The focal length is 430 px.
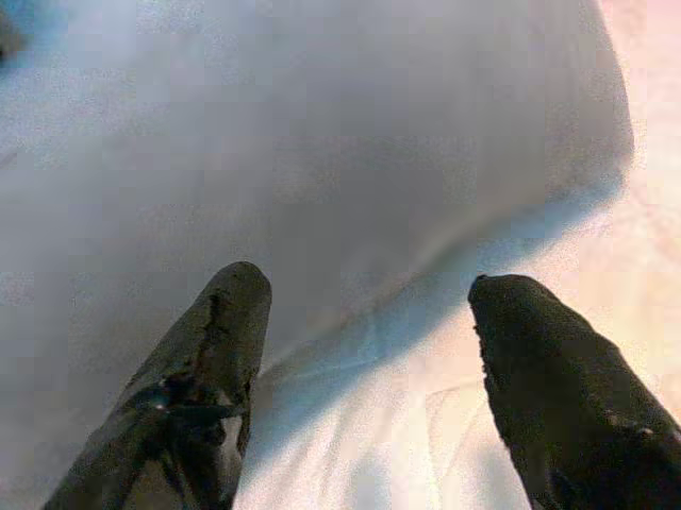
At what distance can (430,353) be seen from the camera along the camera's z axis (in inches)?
10.15

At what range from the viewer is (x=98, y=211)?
0.154 m

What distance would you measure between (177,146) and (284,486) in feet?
0.615

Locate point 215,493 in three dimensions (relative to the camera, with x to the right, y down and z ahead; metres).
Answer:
(-0.019, 0.037, 0.066)

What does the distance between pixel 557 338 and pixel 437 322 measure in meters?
0.202

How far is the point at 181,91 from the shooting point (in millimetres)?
166

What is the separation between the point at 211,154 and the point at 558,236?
23.5 cm

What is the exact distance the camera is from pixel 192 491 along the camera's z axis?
62 mm

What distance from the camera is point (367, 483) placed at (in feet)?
0.725

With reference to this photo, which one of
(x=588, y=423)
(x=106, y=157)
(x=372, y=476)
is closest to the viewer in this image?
(x=588, y=423)

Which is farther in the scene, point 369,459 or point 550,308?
point 369,459

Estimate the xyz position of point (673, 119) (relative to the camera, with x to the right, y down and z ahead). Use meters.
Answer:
(0.261, -0.104, 0.335)

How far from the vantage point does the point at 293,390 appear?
0.268 meters

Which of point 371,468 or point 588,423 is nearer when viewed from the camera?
point 588,423

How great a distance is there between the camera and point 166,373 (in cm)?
6.2

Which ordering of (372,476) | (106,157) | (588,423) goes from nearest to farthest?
(588,423) < (106,157) < (372,476)

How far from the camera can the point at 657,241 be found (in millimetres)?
271

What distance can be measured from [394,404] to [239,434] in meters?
0.190

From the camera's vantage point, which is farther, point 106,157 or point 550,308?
point 106,157

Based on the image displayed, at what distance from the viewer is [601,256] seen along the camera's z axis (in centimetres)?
27.3

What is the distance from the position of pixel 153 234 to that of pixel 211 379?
10.8 cm

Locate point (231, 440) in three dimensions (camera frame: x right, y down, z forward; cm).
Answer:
(-1.7, 2.9, 6.6)

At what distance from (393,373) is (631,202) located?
205mm
